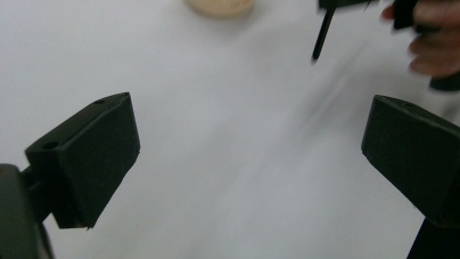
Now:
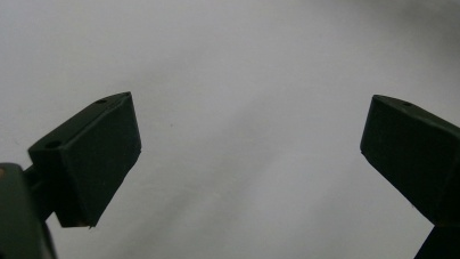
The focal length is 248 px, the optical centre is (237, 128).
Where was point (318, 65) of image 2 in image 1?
[272, 140]
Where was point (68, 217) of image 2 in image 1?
on the gripper
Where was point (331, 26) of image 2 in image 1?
[284, 96]
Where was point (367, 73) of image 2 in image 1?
[319, 140]
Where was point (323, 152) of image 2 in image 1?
[281, 231]
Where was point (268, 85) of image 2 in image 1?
[226, 169]
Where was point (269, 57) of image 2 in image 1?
[226, 139]
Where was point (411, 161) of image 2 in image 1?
on the gripper
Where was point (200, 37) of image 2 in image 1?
[161, 129]
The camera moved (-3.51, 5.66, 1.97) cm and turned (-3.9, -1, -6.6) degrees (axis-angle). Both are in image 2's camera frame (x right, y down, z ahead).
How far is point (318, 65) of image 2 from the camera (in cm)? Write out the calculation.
Same point in image 1: (272, 140)
Lens distortion: small
Corrected for the turn = (272, 140) rotated by (3.9, 1, 6.6) degrees = (276, 127)
Shift in y = 127 - 65 = 62 px
Pixels from centre = 127 - 128 = -1 px
Depth = (focal length * move down - pixels from centre * move ahead) / shift = (248 * 5.66 - (-1) * 1.97) / 62 = (1403.68 - (-1.97)) / 62 = 1405.65 / 62 = 22.7 cm
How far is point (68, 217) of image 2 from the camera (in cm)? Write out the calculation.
Same point in image 1: it moves with the camera, so can't triangulate
Estimated depth: about 6.8 cm
